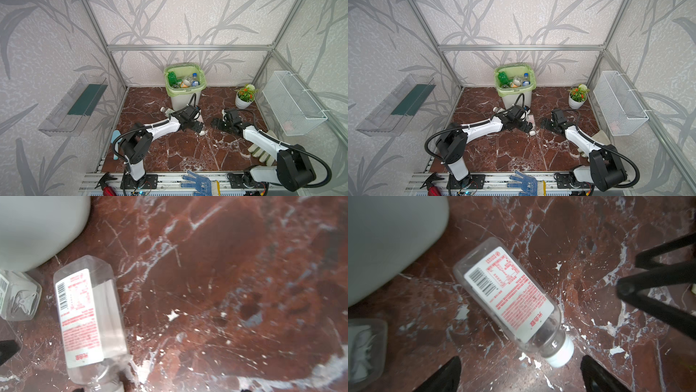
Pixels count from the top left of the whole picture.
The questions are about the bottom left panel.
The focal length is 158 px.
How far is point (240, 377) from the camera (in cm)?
14.4
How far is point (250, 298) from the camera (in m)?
0.14
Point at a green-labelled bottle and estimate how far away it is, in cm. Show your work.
Position in the image: (6, 294)
Opposite edges: (1, 317), (8, 271)
Size in pixels = √((8 - 1)² + (317 - 271)²) = 47 px
Actual size ≈ 6.8 cm
Depth = focal length × actual size / size in pixels = 158 × 6.8 / 47 = 22.9 cm
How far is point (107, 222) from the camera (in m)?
0.22
